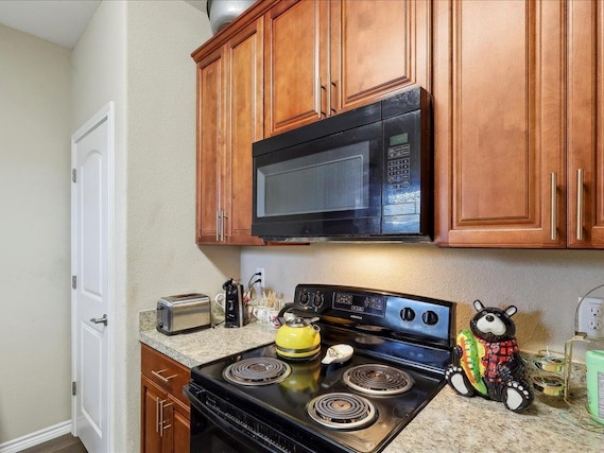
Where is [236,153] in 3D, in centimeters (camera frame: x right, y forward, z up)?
(-32, 162, 36)

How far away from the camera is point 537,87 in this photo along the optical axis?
79 centimetres

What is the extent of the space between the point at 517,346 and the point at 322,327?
2.51ft

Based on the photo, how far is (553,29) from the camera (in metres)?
0.77

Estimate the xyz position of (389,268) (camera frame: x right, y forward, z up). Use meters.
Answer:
(0.38, 1.41, -0.18)

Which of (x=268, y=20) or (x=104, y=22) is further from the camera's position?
(x=104, y=22)

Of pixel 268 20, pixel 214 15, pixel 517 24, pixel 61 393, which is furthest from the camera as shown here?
pixel 61 393

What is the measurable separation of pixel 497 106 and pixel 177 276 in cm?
166

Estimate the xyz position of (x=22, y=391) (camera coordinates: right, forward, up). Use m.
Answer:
(-1.82, 2.17, -1.08)

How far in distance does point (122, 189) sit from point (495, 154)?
1.63 metres

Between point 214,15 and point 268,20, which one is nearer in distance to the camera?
point 268,20

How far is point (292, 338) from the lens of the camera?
1.26 metres

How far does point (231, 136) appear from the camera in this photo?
1655 mm

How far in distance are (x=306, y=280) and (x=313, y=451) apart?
955 millimetres

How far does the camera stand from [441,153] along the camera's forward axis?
3.11 feet

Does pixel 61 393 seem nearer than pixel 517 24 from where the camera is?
No

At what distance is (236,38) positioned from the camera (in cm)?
162

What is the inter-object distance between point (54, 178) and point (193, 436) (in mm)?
2056

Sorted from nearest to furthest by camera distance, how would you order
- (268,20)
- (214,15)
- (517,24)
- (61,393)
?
(517,24) < (268,20) < (214,15) < (61,393)

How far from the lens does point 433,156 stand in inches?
38.0

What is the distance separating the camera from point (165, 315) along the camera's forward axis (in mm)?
1623

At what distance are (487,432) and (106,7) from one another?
2.52 metres

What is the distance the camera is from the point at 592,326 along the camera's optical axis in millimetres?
950
